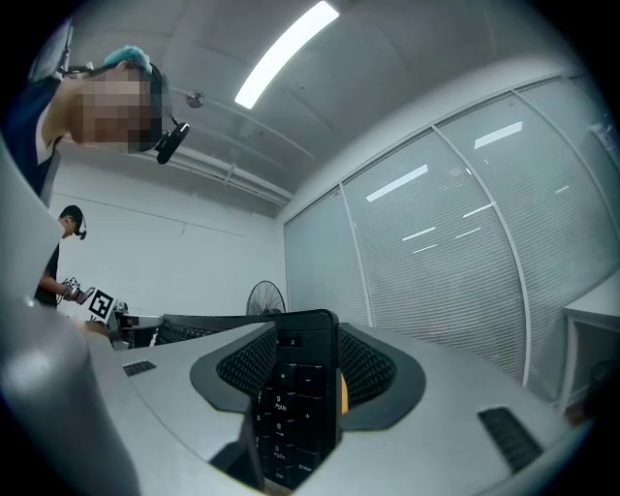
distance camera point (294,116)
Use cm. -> 111.8 centimeters
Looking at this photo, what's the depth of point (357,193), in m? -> 0.706 meters
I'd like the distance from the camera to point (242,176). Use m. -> 1.342 meters
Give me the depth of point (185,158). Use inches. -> 41.1 inches
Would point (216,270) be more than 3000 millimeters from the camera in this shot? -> No
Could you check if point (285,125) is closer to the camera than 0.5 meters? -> No
